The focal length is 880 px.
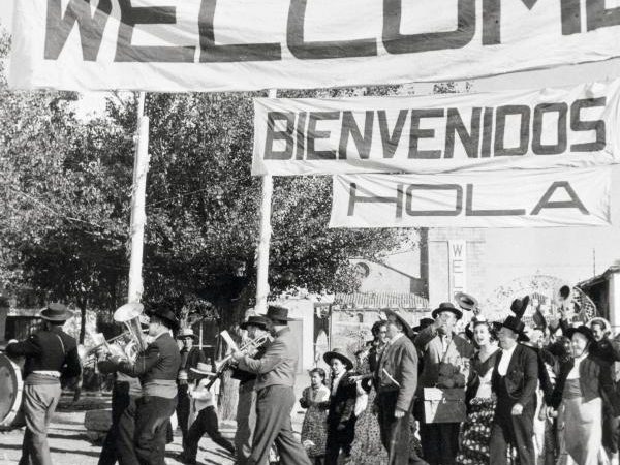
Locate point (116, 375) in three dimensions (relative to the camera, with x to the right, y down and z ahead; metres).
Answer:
(-2.20, 1.62, 9.98)

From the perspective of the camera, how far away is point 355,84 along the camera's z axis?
681 cm

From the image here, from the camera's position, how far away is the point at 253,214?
18705mm

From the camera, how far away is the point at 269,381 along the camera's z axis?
8.88m

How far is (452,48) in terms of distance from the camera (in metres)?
6.55

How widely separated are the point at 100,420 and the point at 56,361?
4362mm

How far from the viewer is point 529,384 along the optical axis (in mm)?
8442

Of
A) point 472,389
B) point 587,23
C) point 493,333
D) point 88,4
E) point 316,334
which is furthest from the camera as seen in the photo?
point 316,334

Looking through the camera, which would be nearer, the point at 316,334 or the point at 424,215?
the point at 424,215

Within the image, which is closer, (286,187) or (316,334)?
(286,187)

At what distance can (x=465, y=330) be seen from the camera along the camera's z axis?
11669 millimetres

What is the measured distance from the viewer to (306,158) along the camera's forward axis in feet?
26.0

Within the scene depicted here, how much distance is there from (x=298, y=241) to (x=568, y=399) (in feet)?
30.8

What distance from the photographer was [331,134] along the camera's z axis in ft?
26.1

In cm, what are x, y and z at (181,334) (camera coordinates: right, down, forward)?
(-191, 151, 1308)

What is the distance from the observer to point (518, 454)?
8404mm

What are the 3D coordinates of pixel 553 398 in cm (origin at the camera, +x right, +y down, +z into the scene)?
(272, 186, 979)

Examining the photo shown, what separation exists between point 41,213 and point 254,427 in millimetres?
12668

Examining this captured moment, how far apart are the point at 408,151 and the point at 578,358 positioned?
4.06 metres

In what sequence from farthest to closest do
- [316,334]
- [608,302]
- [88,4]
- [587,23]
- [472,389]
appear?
[316,334], [608,302], [472,389], [88,4], [587,23]

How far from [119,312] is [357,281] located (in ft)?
54.0

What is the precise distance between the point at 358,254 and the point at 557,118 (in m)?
13.2
